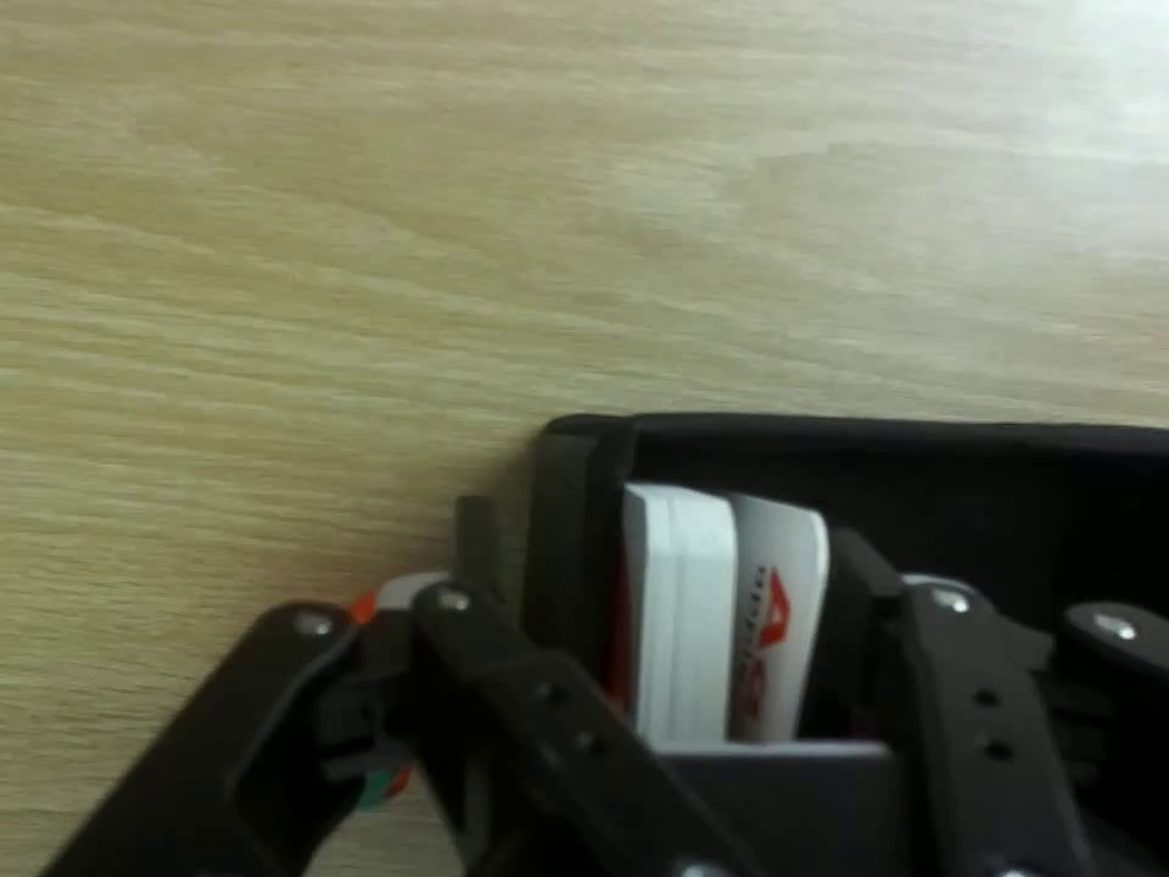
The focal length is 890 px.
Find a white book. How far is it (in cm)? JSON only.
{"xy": [678, 521], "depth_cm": 15.8}
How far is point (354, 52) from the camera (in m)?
0.214
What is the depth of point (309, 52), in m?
0.213
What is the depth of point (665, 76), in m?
0.225
